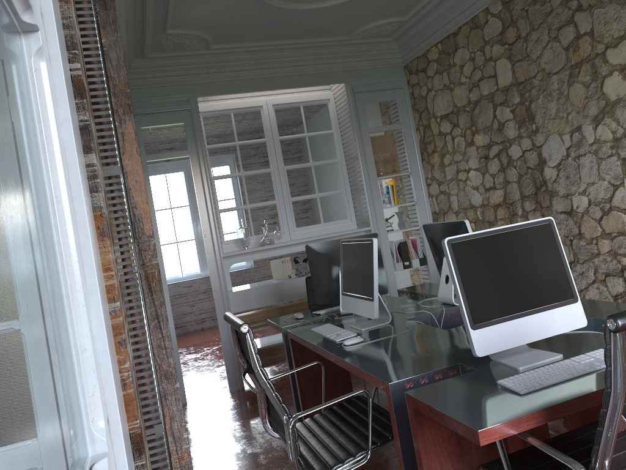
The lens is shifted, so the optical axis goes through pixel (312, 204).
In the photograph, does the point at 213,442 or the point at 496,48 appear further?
the point at 496,48

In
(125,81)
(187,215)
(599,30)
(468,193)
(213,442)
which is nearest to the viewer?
(125,81)

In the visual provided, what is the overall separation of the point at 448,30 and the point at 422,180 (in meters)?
1.51

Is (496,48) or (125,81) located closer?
(125,81)

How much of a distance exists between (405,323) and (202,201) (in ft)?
8.41

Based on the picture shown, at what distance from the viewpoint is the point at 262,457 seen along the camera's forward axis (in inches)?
130

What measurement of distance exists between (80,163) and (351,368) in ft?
6.27

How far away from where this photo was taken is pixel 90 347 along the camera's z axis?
514 millimetres

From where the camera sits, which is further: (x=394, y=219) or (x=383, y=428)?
(x=394, y=219)

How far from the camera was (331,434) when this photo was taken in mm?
2326

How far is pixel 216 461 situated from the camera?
132 inches

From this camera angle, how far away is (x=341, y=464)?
2.05 m

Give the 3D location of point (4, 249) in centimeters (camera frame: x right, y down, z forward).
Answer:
(-18, 3, 31)

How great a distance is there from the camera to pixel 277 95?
18.3 ft

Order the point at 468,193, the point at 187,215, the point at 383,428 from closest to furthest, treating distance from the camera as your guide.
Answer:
the point at 383,428, the point at 468,193, the point at 187,215

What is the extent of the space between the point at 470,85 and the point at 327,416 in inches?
125

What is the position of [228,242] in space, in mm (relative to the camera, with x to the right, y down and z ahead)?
(-821, 367, 5247)

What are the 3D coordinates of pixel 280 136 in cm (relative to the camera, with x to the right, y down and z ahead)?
(-33, -69, 553)

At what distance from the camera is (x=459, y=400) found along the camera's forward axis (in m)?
1.67

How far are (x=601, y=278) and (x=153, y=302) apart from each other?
9.93ft

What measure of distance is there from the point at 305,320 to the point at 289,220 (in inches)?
81.6

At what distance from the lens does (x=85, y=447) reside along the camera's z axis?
0.48 metres

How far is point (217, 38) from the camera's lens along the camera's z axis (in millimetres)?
4522
